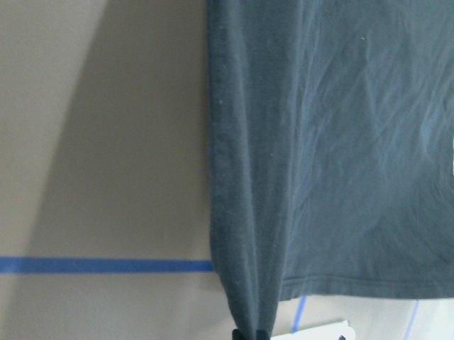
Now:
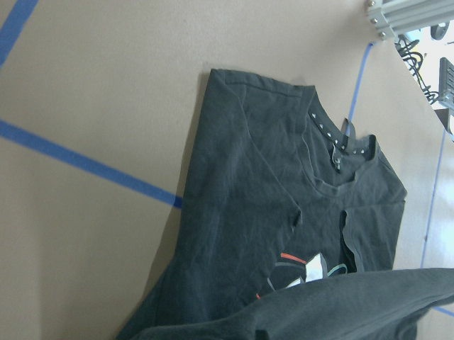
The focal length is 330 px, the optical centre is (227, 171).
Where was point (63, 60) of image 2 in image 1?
out of view
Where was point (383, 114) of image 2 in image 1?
out of view
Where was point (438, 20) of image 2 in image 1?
out of view
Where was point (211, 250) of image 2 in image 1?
out of view
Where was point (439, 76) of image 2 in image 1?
out of view
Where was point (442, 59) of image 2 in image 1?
out of view
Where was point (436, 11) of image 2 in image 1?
out of view
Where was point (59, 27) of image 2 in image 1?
out of view
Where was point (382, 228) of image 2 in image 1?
out of view
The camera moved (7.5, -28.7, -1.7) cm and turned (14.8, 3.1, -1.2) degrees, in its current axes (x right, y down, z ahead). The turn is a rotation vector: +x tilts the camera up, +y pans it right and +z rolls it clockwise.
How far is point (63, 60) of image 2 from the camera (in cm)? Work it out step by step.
Same point in image 1: out of view, so can't triangulate
Estimated depth ≈ 23.0 cm
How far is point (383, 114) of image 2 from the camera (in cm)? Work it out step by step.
Same point in image 1: out of view, so can't triangulate
Estimated depth ≈ 55.7 cm
